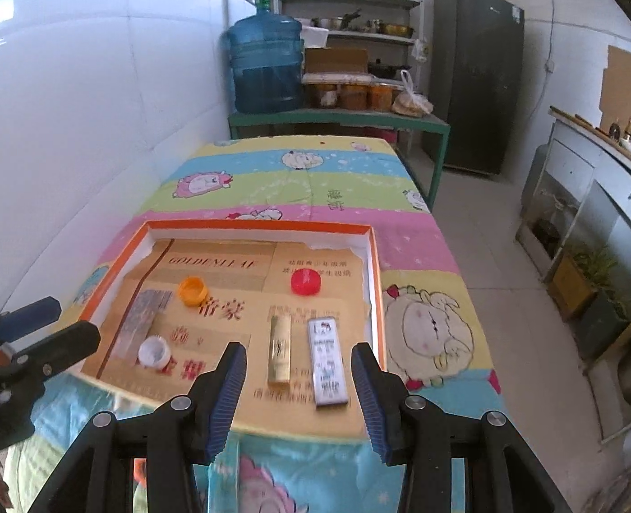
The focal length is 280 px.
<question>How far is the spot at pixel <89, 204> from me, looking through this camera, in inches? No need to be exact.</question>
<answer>12</answer>
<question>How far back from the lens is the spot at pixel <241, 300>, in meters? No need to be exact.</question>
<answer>0.27</answer>
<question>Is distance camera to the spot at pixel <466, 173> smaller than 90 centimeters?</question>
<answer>No</answer>
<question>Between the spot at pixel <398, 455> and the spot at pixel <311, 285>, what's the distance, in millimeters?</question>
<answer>212</answer>
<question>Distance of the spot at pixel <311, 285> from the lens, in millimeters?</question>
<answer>269</answer>
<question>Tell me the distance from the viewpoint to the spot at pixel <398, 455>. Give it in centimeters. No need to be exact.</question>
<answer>6</answer>
